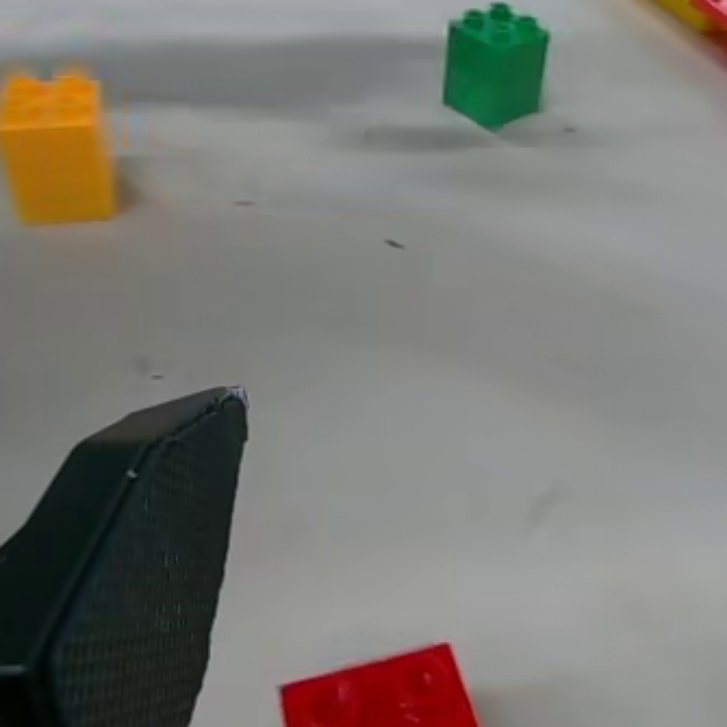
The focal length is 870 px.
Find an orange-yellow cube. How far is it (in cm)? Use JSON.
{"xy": [50, 135], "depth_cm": 26.5}
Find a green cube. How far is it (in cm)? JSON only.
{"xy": [495, 59], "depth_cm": 34.4}
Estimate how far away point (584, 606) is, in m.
0.198
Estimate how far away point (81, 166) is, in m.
0.274
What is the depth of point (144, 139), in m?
0.328
